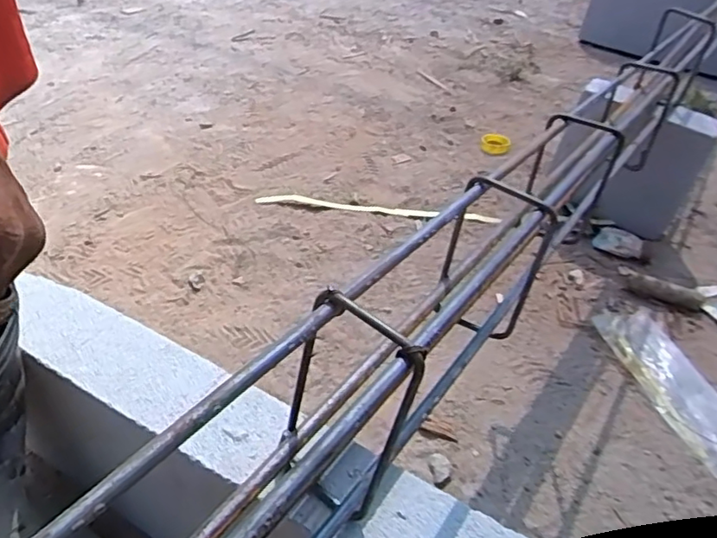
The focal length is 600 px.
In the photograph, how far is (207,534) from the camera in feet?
1.07

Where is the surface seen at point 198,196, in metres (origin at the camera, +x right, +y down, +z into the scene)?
(-0.273, -0.123, 1.011)

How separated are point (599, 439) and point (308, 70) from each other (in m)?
1.12

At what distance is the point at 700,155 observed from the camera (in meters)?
0.94

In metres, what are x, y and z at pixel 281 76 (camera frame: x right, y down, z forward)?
(-0.188, -0.467, 1.450)

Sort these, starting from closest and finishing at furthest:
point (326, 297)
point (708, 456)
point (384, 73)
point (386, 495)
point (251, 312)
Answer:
point (326, 297)
point (386, 495)
point (708, 456)
point (251, 312)
point (384, 73)

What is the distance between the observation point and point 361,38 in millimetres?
1763

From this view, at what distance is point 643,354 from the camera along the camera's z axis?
32.15 inches

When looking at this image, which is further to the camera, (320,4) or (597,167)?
(320,4)

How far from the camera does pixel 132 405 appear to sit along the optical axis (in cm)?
42.8

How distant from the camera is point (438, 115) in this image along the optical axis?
53.60 inches

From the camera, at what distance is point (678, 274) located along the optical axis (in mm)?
979

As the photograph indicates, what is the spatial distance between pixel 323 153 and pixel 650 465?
76.5cm

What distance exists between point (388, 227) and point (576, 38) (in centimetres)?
128.6

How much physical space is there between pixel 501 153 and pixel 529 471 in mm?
722

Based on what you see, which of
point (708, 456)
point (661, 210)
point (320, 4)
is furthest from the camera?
point (320, 4)

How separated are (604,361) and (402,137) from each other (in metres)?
0.65

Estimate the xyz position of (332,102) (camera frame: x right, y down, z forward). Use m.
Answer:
(-0.061, -0.382, 1.379)

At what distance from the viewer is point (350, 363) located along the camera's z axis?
75.9cm

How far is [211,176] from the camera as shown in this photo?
1061mm

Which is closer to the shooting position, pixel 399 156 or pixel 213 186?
pixel 213 186

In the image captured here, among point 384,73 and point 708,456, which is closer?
point 708,456

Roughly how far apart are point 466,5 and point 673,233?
1.43 meters
